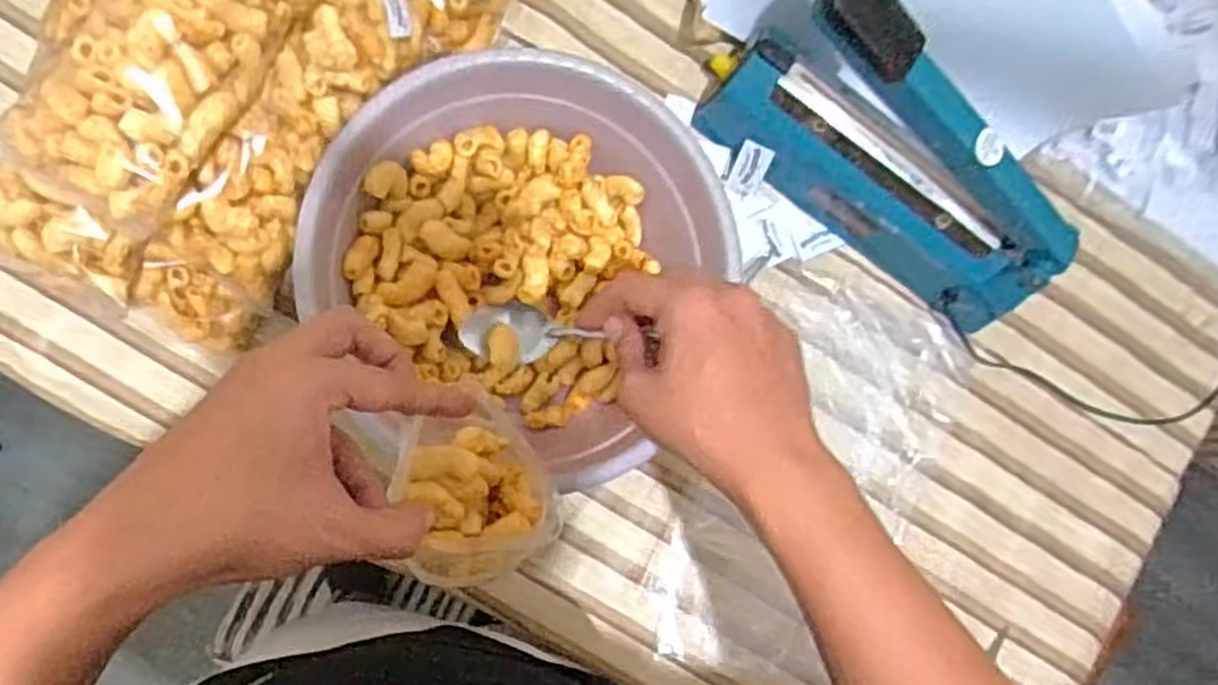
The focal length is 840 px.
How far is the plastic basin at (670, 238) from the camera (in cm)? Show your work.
Opposite edges: (296, 220), (654, 455)
Actual size ≈ 31.6 cm
Apparent size = sqrt((654 - 296)^2 + (455 - 220)^2) = 428 px
Depth = focal length * actual size / apparent size = 840 * 31.6 / 428 = 62.0 cm
